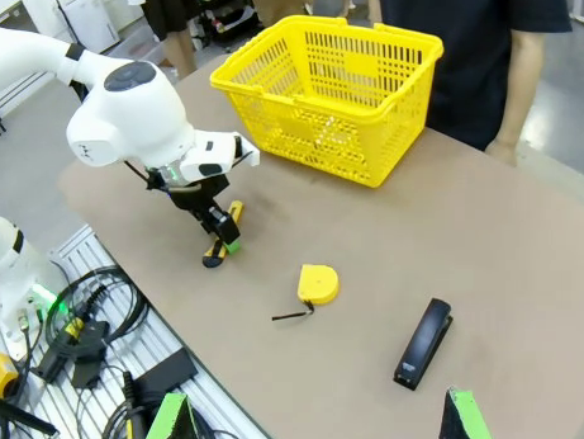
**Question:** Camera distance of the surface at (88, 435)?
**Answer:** 756 millimeters

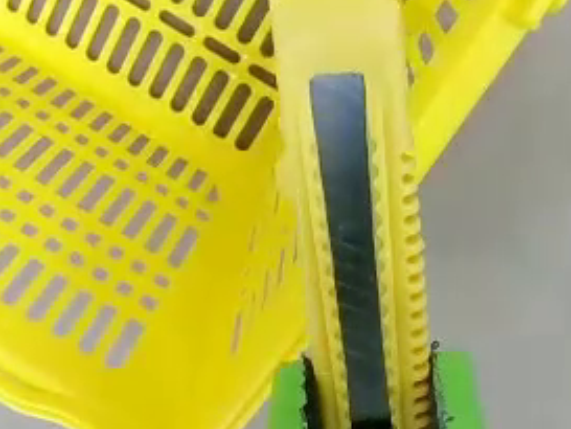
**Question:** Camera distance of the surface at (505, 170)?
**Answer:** 399 millimeters

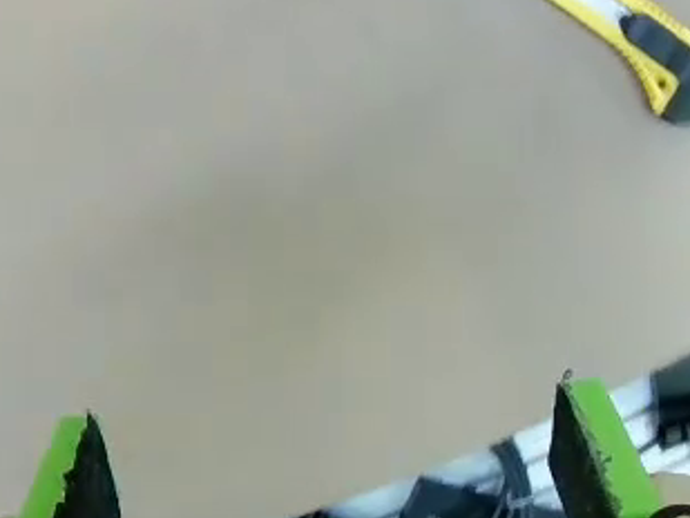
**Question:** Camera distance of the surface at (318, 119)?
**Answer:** 324 millimeters

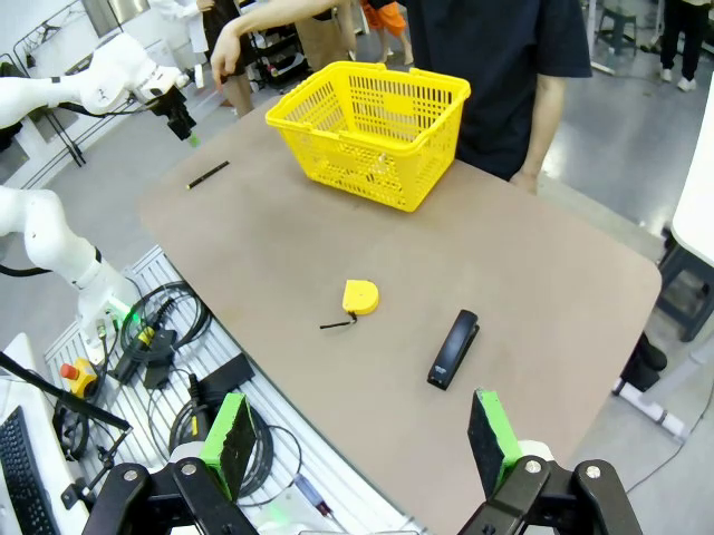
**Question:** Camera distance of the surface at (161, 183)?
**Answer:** 1053 millimeters

